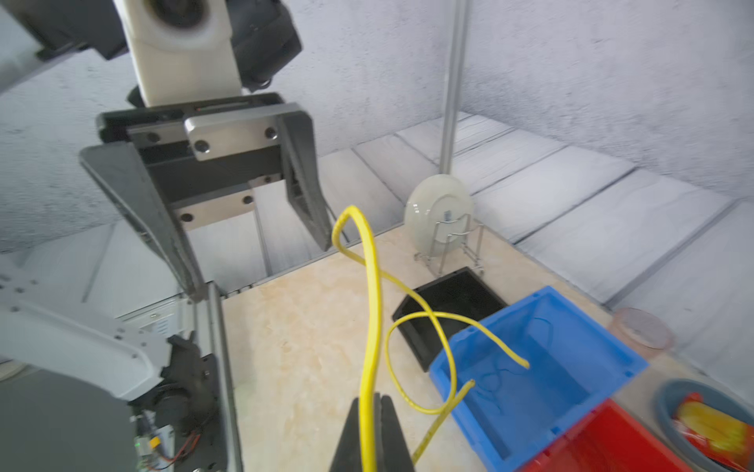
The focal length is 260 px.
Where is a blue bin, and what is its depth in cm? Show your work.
Position in the image: (522, 407)
Edges: (458, 424), (591, 318)
Size in the image = √((591 - 458)² + (424 - 318)²) = 170 px
Actual size ≈ 24.8 cm
Depth = focal length · actual size / size in the image = 260 · 24.8 / 170 = 37.9 cm
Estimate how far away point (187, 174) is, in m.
0.150
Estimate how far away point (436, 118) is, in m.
0.721
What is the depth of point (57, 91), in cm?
38.4
